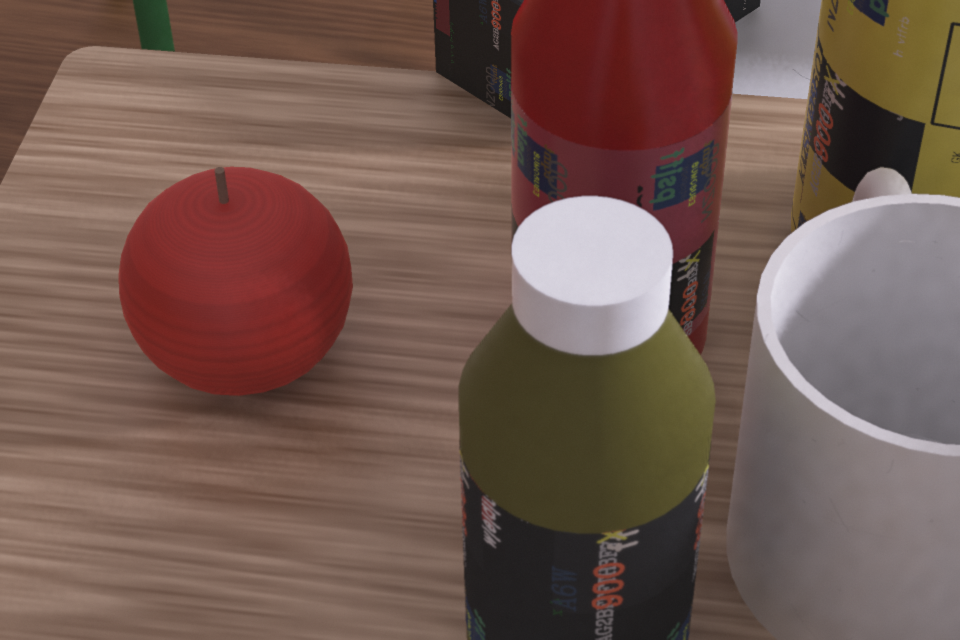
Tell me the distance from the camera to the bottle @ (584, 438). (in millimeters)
343 millimeters
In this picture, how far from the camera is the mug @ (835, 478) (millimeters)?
379 millimeters
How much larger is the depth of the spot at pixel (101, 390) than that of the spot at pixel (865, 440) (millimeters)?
123 millimeters
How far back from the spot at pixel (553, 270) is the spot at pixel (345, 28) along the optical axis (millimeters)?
1564 millimeters
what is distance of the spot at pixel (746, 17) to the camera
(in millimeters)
607 millimeters
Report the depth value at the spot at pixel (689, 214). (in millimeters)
445 millimeters
